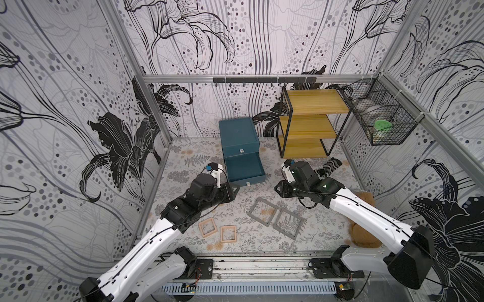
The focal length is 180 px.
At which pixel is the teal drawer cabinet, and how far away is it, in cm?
(233, 131), 96.6 cm
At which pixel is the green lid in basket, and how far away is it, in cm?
(379, 124), 80.5 cm
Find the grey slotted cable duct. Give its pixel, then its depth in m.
(305, 288), 0.711 m
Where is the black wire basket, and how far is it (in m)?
(383, 114), 0.911 m
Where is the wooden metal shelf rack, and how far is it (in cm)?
(304, 120), 107.5 cm
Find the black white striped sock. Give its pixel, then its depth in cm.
(332, 163), 107.1 cm
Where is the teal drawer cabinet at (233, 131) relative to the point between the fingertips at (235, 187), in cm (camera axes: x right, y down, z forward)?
-2.8, -24.9, 24.1
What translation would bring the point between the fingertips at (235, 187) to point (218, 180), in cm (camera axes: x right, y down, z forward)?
-5.3, -4.1, -8.4
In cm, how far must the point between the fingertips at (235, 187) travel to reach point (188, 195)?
22.6
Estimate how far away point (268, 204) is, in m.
0.940
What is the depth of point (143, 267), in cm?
43.8
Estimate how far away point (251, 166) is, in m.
0.998
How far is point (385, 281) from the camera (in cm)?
71.9
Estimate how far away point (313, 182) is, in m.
0.599
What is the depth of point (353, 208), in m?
0.485
